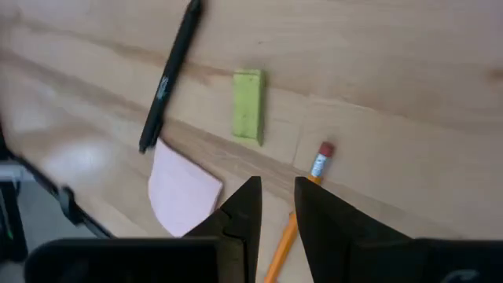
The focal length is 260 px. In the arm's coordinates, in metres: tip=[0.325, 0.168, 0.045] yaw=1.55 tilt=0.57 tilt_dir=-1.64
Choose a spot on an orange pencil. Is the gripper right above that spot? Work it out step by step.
Orange pencil: pixel (325, 152)
Going straight down, the gripper lands at: (317, 150)
Offset right in the picture ≈ 0.005 m
Offset up in the picture ≈ -0.001 m
Picture right, in the arm's axes = (cos(yaw), sin(yaw)) = (cos(1.55), sin(1.55)) = (0.021, 1.000)
Picture up, in the arm's axes = (-sin(yaw), cos(yaw)) = (-1.000, 0.021)
Move = offset right * picture right + offset up * picture up = 0.005 * (0.021, 1.000) + (-0.001) * (-1.000, 0.021) = (0.001, 0.005) m
Goal = tip + move = (0.325, 0.168) + (0.001, 0.005) = (0.326, 0.173) m
Distance to move = sqrt(0.001^2 + 0.005^2) = 0.005 m
Lined up (within 0.02 m)? 0.005 < 0.02, so yes
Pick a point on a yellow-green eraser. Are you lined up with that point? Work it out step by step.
Yellow-green eraser: pixel (248, 78)
Going straight down, the gripper lands at: (317, 150)
Offset right in the picture ≈ -0.047 m
Offset up in the picture ≈ 0.038 m
Picture right, in the arm's axes = (cos(yaw), sin(yaw)) = (cos(1.55), sin(1.55)) = (0.021, 1.000)
Picture up, in the arm's axes = (-sin(yaw), cos(yaw)) = (-1.000, 0.021)
Move = offset right * picture right + offset up * picture up = -0.047 * (0.021, 1.000) + 0.038 * (-1.000, 0.021) = (-0.039, -0.046) m
Goal = tip + move = (0.325, 0.168) + (-0.039, -0.046) = (0.286, 0.122) m
Distance to move = sqrt((-0.039)^2 + (-0.046)^2) = 0.060 m
Lined up (within 0.02 m)? 0.060 >= 0.02, so no
